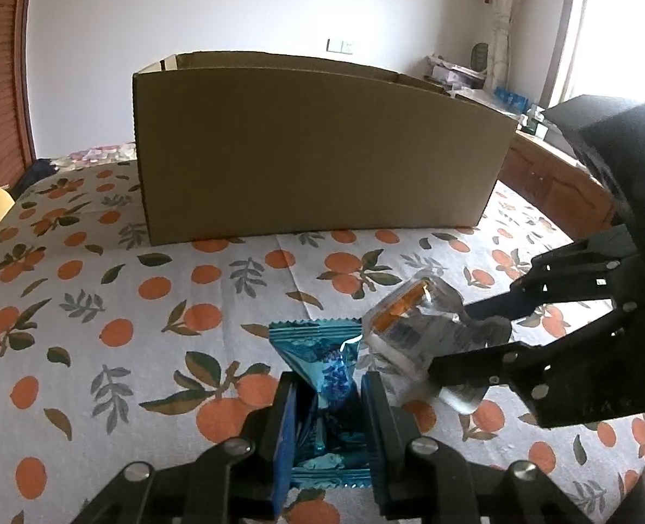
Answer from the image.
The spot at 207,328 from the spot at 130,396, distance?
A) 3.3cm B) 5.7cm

B

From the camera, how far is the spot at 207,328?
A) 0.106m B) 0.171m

B

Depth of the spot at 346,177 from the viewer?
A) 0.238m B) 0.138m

A

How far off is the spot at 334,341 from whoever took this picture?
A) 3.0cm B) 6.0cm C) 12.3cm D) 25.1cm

C

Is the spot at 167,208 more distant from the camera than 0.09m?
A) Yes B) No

A

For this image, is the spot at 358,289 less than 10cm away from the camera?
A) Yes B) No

B

